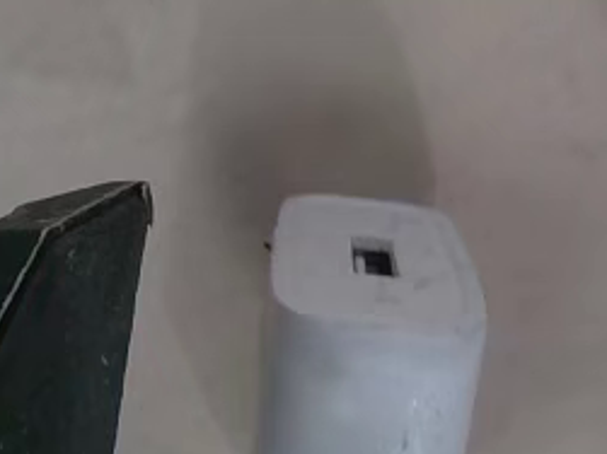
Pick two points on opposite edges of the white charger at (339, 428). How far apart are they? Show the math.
Real size ~ 2.3 cm
Endpoints: (260, 418), (466, 445)
Size in the image = sqrt((466 - 260)**2 + (445 - 418)**2) = 208 px
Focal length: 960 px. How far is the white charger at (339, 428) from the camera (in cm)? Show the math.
Depth = focal length * real size / size in the image = 960 * 2.3 / 208 = 10.6 cm
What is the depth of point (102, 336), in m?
0.089
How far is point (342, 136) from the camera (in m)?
0.127
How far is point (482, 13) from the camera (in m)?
0.125
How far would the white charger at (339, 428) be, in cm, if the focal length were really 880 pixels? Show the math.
Depth = focal length * real size / size in the image = 880 * 2.3 / 208 = 9.7 cm
